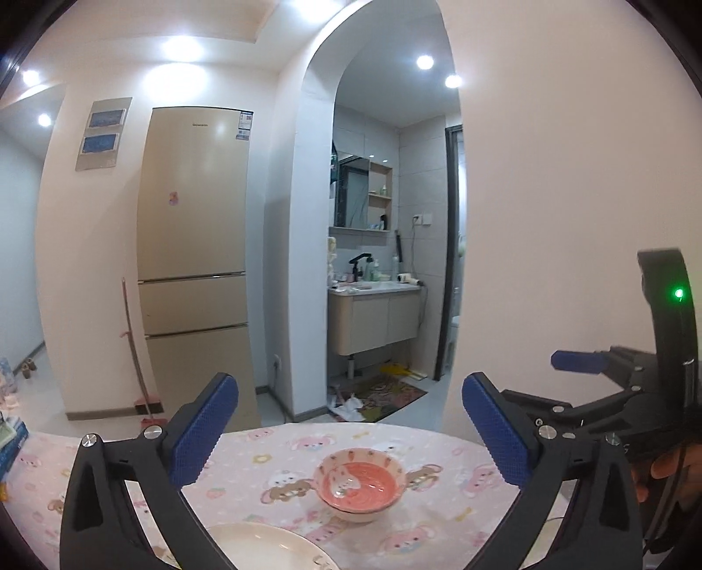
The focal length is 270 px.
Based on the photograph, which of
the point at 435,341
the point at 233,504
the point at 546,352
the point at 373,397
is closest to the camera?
the point at 233,504

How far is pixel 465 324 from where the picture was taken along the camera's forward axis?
1.955ft

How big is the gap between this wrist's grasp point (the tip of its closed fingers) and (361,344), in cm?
166.3

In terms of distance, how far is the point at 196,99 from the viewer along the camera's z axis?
1.211 m

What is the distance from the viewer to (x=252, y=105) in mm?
1442

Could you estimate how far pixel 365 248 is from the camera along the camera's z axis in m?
2.181

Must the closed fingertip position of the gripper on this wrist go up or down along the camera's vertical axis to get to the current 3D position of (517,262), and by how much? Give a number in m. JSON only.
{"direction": "up", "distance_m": 0.103}

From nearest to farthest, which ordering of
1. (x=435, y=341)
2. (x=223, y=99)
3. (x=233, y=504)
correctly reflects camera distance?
(x=233, y=504), (x=223, y=99), (x=435, y=341)

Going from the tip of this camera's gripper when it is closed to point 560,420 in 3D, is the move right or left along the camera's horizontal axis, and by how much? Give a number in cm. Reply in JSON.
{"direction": "right", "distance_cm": 10.8}

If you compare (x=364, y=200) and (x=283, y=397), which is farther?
(x=364, y=200)

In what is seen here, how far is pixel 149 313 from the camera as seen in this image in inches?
37.05

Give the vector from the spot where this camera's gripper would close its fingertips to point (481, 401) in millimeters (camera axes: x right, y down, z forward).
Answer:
(50, 5, -42)

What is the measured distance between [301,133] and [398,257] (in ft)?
4.448

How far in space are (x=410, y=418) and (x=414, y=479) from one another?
1.422 m

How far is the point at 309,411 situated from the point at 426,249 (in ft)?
4.986

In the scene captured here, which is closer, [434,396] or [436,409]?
[436,409]

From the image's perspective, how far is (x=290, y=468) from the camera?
15.08 inches

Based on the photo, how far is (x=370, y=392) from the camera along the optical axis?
1.976m

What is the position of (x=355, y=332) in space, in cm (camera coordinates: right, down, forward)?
(2.9, 23.3, 171.3)

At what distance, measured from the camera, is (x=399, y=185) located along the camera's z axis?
2.278 metres

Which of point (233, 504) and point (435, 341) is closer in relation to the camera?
point (233, 504)

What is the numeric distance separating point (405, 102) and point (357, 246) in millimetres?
1297

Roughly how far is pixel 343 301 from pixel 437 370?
3.686 ft

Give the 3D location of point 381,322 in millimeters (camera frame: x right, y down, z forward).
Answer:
(207, 177, 1824)

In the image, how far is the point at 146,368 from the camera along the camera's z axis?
46.28 inches

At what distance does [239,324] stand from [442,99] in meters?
2.150

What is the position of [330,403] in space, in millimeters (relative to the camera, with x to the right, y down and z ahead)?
(-141, 761, 1802)
